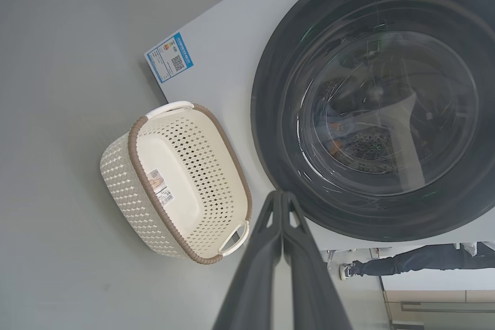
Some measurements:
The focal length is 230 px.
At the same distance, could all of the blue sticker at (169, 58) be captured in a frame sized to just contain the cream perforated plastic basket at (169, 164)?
Yes
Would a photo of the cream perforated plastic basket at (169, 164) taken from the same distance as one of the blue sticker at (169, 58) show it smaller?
No
